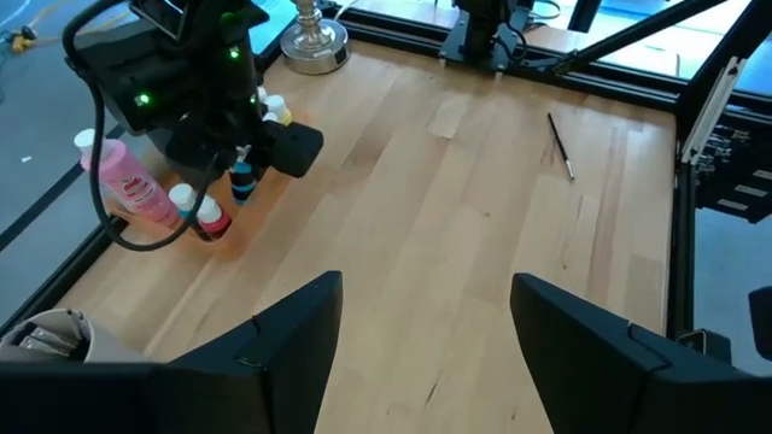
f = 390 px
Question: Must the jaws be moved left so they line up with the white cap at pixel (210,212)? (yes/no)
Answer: Yes

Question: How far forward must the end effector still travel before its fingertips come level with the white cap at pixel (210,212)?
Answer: 332 mm

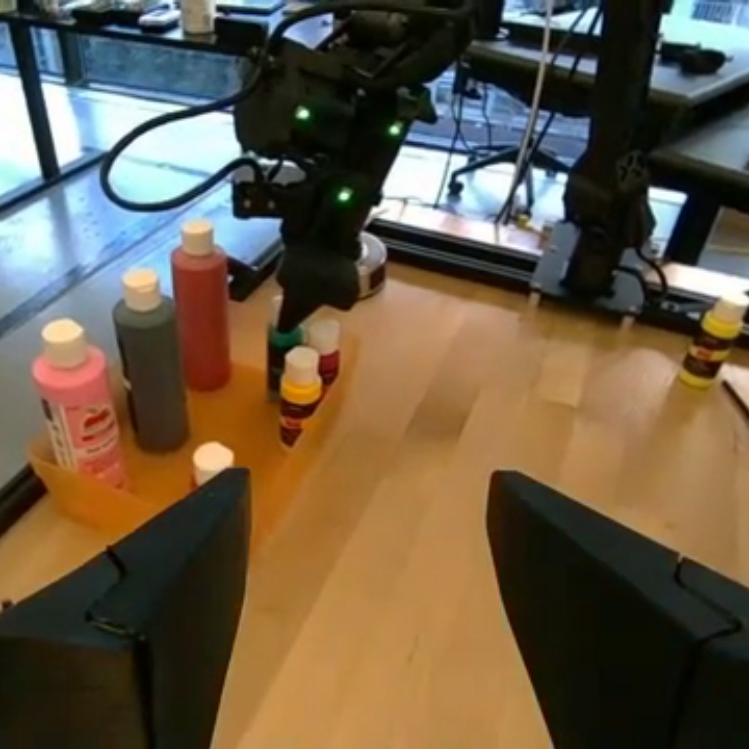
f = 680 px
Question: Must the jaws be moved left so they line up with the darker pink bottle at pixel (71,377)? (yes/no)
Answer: Yes

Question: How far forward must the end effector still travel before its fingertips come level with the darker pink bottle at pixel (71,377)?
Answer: 332 mm

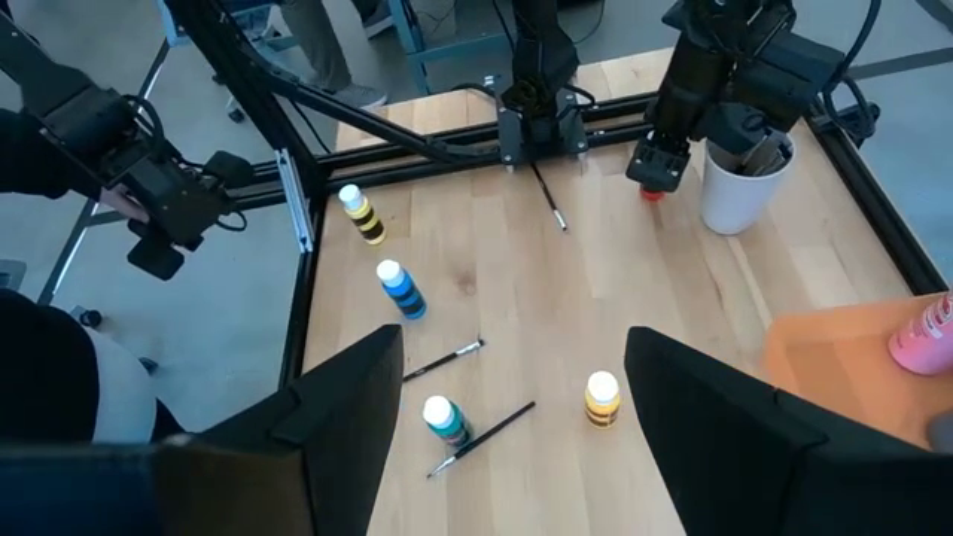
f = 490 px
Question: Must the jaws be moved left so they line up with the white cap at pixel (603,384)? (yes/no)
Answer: No

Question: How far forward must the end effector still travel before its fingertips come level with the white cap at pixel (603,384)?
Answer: 275 mm

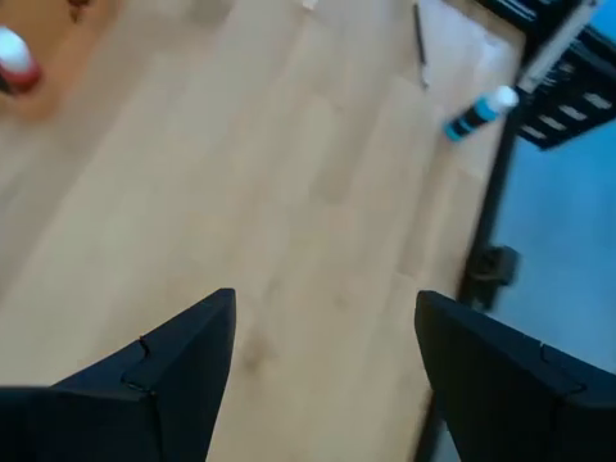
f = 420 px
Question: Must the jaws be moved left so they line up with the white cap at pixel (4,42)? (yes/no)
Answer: Yes

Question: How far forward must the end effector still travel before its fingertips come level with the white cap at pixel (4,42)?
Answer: 287 mm

